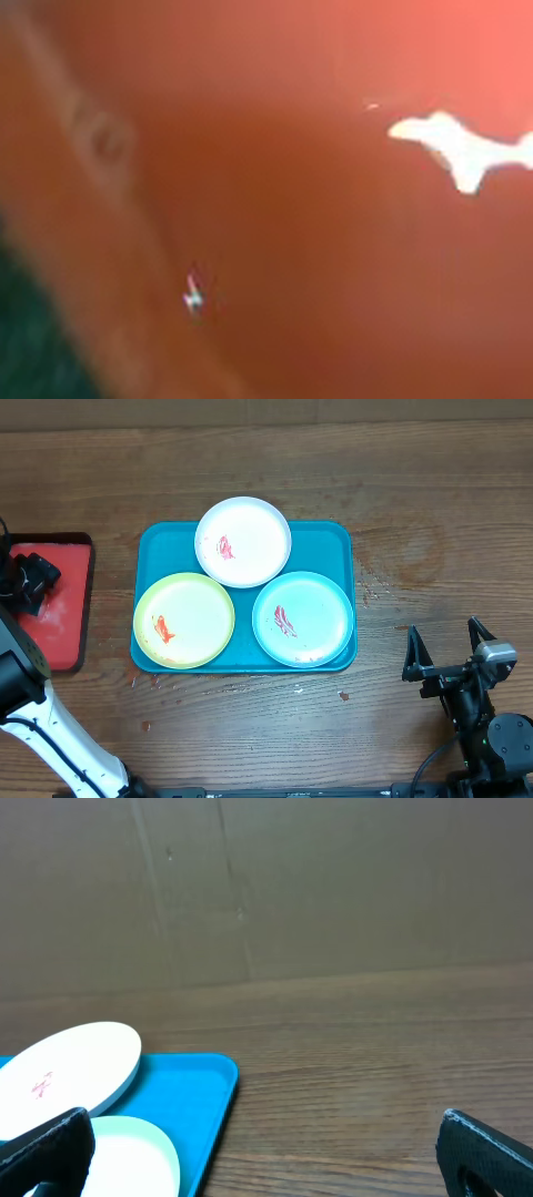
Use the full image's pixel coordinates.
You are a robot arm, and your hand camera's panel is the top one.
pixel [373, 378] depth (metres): 0.083
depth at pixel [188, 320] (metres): 0.080
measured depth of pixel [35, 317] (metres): 0.073
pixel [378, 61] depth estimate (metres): 0.073
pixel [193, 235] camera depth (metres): 0.078
